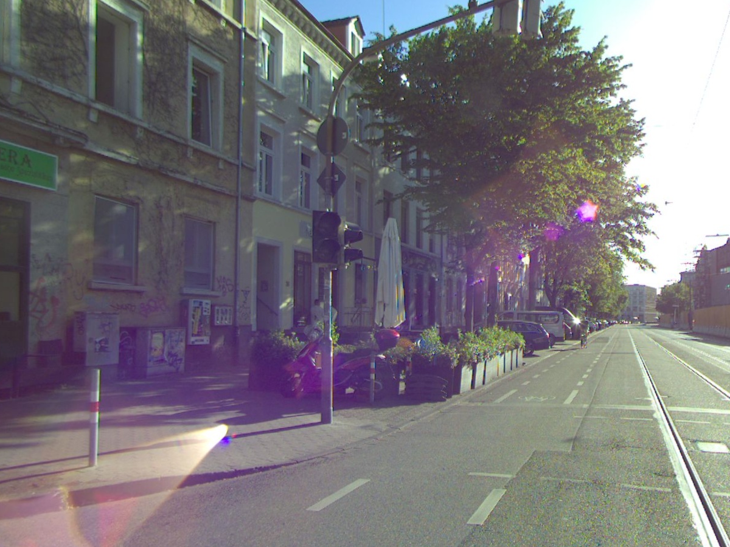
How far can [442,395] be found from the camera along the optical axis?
11.7 metres

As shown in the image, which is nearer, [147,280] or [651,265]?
[147,280]

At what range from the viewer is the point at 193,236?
15.2 m

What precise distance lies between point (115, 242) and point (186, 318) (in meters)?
2.33

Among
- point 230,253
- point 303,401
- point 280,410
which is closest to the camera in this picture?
point 280,410

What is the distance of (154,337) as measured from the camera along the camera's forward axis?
13240mm

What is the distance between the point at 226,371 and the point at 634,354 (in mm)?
16751

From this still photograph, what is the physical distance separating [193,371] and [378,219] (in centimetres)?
1319

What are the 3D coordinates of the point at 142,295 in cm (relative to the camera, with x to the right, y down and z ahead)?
(-472, 47, 1351)

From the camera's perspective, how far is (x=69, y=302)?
39.0 feet

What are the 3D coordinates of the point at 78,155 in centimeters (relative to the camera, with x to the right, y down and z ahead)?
(-534, -212, 1215)

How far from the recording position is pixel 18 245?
1098cm

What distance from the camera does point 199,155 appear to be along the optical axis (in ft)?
50.2

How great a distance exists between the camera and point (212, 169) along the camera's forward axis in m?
15.7

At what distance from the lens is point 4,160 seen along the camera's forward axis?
415 inches

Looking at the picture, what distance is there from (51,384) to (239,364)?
5.36 m

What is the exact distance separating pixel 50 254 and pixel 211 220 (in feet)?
15.6

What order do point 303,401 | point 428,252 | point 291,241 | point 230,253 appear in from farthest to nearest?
point 428,252
point 291,241
point 230,253
point 303,401

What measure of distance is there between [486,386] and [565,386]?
183 centimetres

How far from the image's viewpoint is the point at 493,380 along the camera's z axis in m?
15.1

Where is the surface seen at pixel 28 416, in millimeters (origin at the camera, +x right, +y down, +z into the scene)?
(-4512, 1879, 8633)

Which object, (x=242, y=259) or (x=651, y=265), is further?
(x=651, y=265)

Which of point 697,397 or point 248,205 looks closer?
point 697,397
